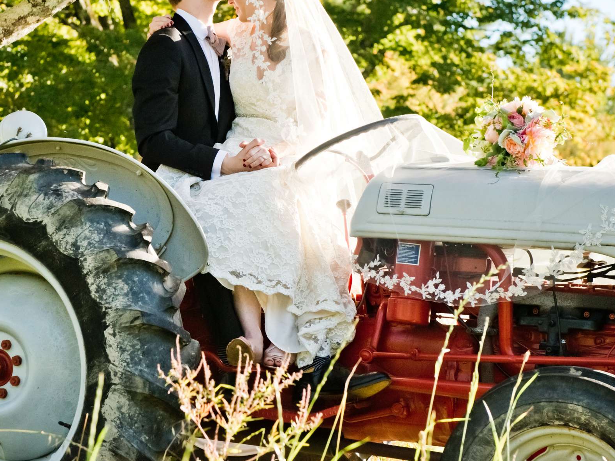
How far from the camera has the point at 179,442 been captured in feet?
8.60

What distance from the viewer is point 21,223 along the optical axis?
280 cm

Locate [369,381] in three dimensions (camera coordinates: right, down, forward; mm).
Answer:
(208, 504, 2978)

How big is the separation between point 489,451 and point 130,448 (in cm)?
105

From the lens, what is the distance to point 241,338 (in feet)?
9.91

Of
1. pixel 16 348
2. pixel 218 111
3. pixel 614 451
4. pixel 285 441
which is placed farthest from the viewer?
pixel 218 111

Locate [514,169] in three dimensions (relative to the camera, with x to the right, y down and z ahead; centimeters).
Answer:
(71, -21, 306)

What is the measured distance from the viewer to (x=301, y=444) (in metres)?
2.15

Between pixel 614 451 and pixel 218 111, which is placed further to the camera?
pixel 218 111

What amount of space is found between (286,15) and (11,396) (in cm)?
182

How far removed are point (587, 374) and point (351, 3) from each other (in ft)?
31.1

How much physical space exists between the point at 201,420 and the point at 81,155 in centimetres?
113

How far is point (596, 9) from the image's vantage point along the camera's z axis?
14.7 metres

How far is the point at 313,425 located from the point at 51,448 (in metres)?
1.10

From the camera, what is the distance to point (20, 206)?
2801 millimetres

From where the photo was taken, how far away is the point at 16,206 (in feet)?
9.20

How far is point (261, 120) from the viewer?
141 inches

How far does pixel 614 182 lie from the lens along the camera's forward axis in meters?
2.84

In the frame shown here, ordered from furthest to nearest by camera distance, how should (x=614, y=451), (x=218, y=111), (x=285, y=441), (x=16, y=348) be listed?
(x=218, y=111) > (x=16, y=348) > (x=614, y=451) > (x=285, y=441)

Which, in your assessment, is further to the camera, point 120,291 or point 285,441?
point 120,291

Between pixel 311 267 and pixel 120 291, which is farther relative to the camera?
pixel 311 267

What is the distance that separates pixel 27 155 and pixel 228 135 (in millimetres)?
906

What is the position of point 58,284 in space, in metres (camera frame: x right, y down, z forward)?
(-0.79, 0.17, 2.75)
